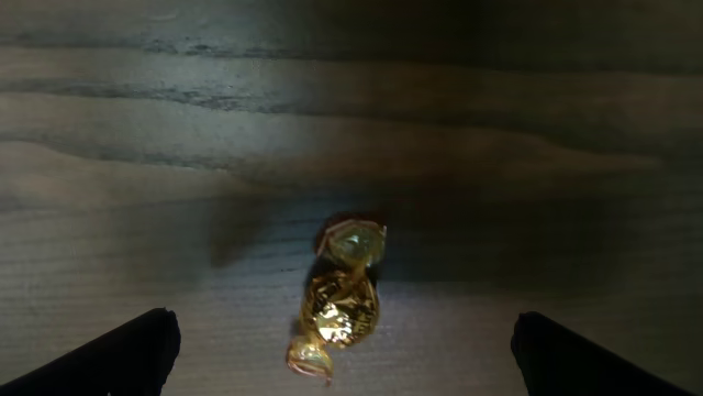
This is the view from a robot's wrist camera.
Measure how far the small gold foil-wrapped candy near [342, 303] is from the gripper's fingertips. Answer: About 0.4 centimetres.
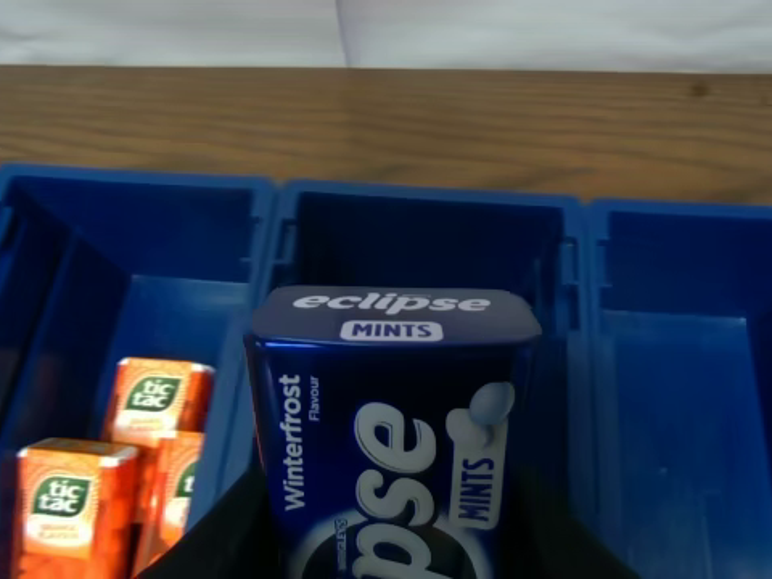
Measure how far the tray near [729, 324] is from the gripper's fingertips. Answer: About 19.1 centimetres.
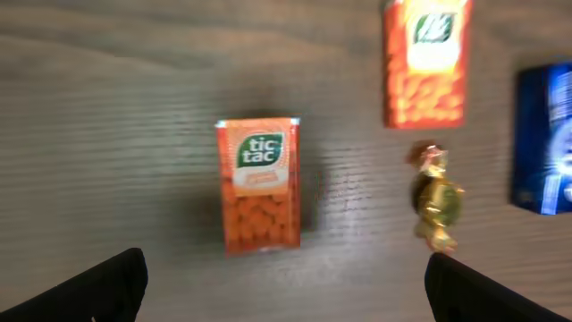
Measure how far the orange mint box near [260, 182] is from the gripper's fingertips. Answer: About 4.8 centimetres.
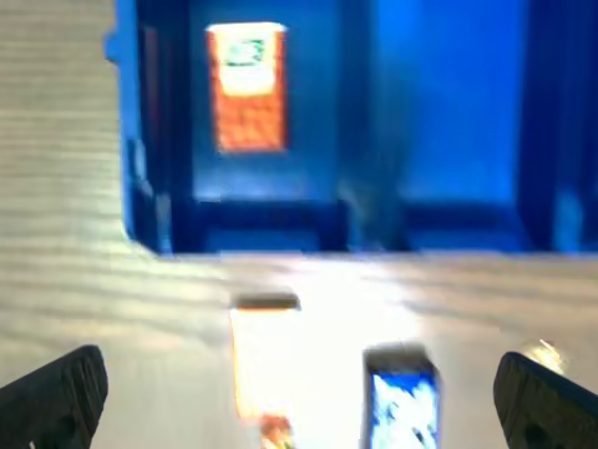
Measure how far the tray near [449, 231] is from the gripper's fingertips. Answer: About 14.9 centimetres.
